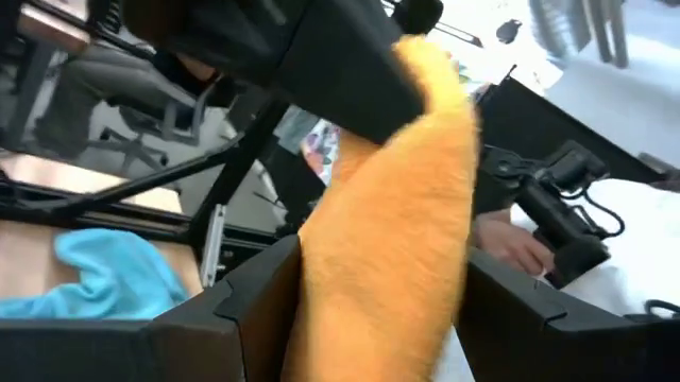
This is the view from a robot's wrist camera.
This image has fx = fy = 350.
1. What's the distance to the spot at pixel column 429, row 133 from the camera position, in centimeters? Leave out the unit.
7.1
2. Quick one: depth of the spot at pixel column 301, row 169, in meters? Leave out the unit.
3.180
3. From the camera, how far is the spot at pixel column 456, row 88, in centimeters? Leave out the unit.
7.2
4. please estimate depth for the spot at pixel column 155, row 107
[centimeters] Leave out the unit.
186.9
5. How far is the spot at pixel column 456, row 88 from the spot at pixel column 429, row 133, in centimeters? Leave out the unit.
1.1
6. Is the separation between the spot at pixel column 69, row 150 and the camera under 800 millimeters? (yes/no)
no
